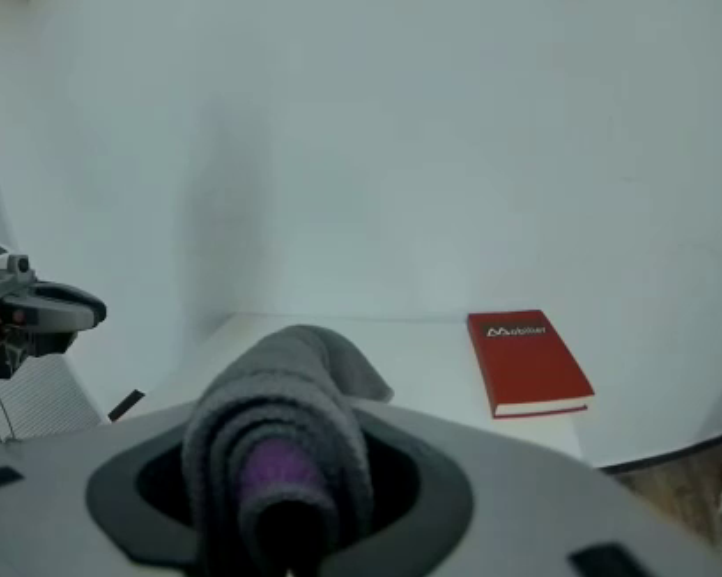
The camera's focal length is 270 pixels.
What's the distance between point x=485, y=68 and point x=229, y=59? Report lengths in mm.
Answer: 547 mm
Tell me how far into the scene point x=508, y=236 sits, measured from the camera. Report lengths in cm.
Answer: 53.7 cm
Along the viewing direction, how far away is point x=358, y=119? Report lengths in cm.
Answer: 48.1 cm
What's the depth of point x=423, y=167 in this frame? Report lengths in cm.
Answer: 50.6 cm
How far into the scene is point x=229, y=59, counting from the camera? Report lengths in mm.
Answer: 433 mm
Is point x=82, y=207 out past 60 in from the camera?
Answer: no
